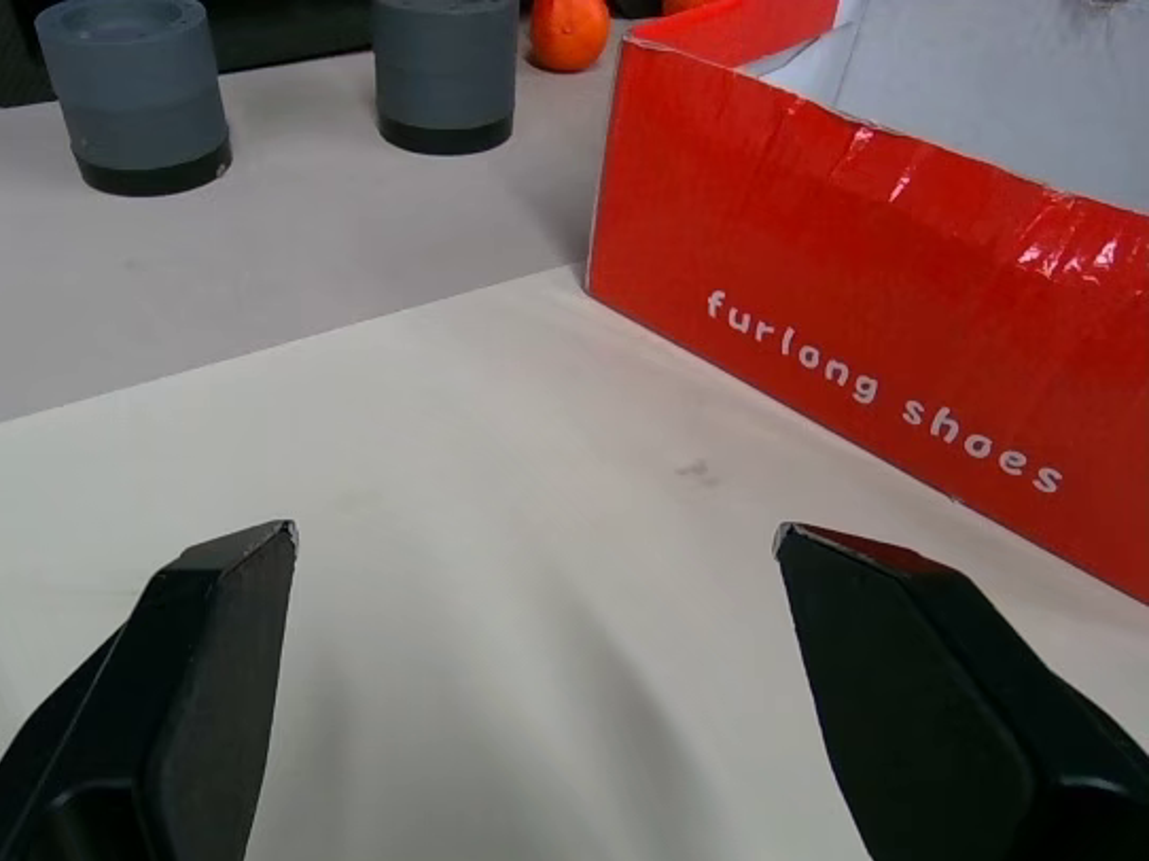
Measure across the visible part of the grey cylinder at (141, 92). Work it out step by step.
Actual size ≈ 6.0 cm
Endpoints: (62, 108), (216, 77)
Size in pixels = sqrt((216 - 62)^2 + (108 - 77)^2) = 157 px
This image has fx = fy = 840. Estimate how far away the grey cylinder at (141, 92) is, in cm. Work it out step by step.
Depth = focal length * actual size / size in pixels = 840 * 6.0 / 157 = 32.1 cm
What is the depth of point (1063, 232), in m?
0.183
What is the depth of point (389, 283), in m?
0.299
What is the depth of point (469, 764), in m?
0.170
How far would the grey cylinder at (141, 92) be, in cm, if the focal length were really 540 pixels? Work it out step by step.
Depth = focal length * actual size / size in pixels = 540 * 6.0 / 157 = 20.6 cm
